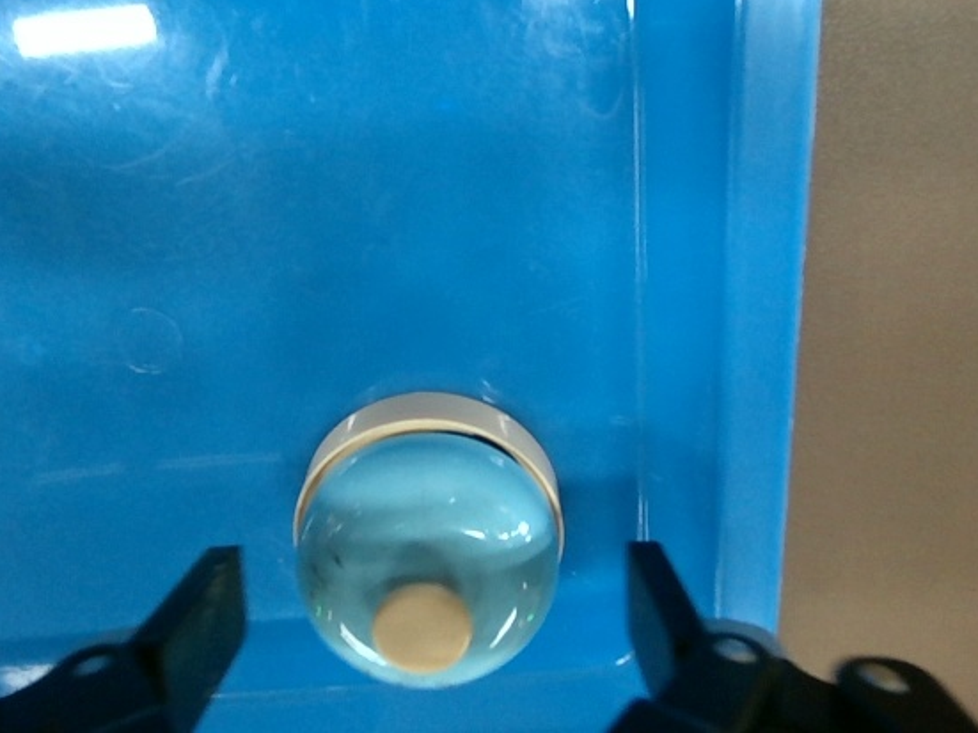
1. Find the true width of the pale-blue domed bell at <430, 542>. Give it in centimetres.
5.9 cm
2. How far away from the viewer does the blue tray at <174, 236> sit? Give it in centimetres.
15.1 cm
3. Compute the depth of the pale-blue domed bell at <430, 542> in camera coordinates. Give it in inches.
5.4 in
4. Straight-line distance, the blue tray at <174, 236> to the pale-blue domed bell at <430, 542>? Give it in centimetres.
8.6 cm
